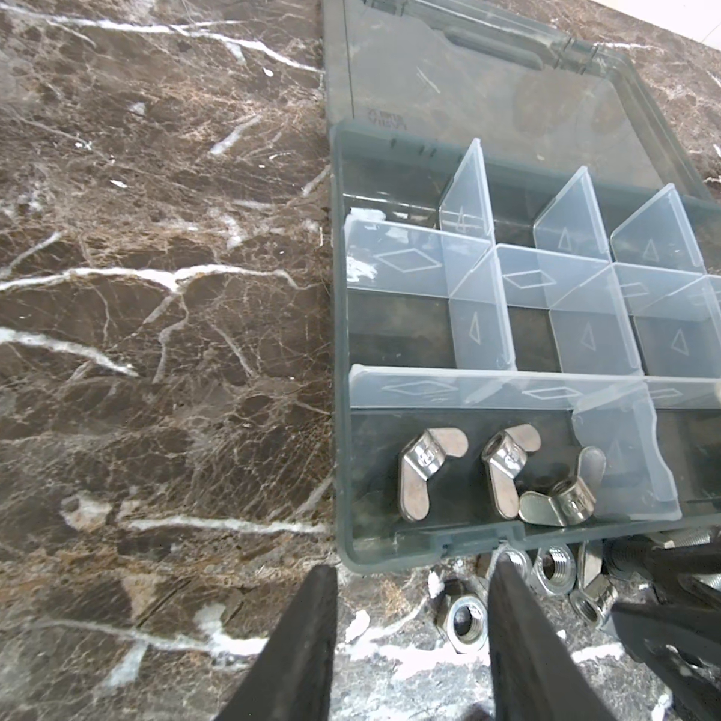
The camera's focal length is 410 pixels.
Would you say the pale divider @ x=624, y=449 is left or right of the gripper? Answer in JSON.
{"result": "right"}
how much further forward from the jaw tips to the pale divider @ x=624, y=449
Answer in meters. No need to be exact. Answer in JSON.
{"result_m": 0.10}
